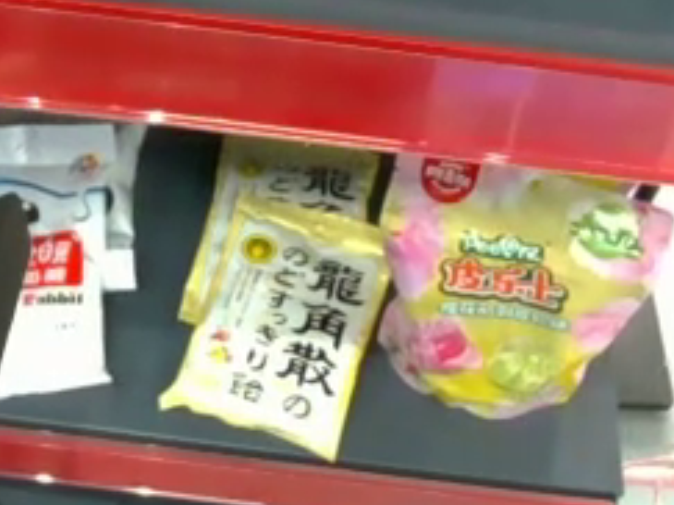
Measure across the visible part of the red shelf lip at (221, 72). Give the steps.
Actual size ~ 3.6 cm
Opposite edges: (215, 125), (227, 21)
Size in the image = sqrt((227 - 215)**2 + (125 - 21)**2) = 105 px
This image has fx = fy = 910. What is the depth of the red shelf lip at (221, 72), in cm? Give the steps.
Depth = focal length * actual size / size in the image = 910 * 3.6 / 105 = 31.2 cm
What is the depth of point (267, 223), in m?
0.728
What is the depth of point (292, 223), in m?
0.731
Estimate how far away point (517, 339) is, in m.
0.616
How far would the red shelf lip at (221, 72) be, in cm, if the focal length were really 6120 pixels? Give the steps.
Depth = focal length * actual size / size in the image = 6120 * 3.6 / 105 = 209.8 cm
